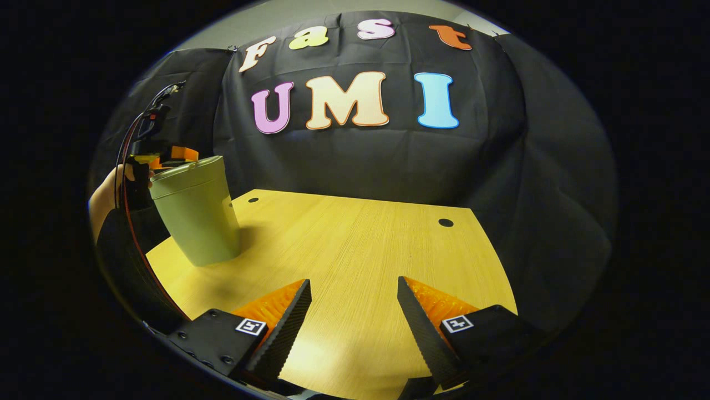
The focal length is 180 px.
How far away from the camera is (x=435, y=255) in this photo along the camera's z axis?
0.427 metres

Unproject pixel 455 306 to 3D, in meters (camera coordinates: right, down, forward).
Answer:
(0.069, 0.065, 0.090)

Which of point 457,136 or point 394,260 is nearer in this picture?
point 394,260

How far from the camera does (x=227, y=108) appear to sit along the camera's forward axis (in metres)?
0.733

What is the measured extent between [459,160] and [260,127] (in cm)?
92.9

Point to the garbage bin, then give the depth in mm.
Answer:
(197, 219), 313 mm

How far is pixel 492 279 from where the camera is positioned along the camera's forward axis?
1.047 ft

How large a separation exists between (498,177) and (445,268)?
0.539 m

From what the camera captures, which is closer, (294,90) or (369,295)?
(369,295)

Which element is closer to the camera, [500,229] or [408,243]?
[408,243]

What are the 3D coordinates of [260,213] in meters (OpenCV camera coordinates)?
(-0.351, -0.020, 0.662)

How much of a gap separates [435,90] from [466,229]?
59.9 centimetres

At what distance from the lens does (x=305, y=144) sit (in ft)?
2.427

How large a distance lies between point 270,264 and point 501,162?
91.4 cm

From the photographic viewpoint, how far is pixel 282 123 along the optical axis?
70.5cm

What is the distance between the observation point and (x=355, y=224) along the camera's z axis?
0.574 m

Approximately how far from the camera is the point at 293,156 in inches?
30.97

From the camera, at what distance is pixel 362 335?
24.4cm
